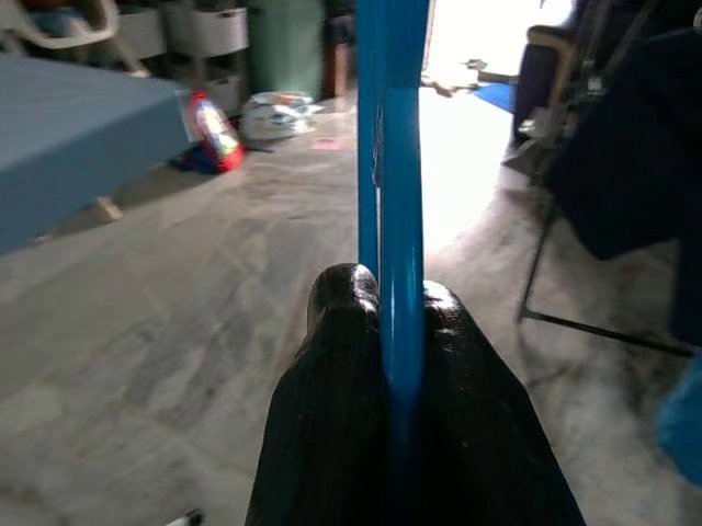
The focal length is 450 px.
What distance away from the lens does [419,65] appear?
7.1 centimetres

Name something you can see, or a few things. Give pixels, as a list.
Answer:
- blue hanger (393, 166)

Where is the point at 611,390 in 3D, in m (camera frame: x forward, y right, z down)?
(1.006, 0.575, 0.291)

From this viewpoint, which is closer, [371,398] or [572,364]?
[371,398]

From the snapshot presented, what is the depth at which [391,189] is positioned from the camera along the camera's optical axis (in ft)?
0.224

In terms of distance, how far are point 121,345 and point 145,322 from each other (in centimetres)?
8.1

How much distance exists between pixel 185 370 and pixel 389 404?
103.6 centimetres

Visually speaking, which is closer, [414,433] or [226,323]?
[414,433]

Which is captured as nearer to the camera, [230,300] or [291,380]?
[291,380]

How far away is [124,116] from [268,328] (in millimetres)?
840

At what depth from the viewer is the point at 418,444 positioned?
0.061 meters

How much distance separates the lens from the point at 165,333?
1.084 metres

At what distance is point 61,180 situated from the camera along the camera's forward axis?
0.276m

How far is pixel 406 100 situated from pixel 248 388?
3.202ft

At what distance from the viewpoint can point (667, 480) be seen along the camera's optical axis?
85.5cm

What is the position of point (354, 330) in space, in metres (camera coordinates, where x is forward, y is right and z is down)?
(0.067, 0.000, 0.010)

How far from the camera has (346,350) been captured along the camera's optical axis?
6.4cm

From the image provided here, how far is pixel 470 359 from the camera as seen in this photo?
0.209 feet
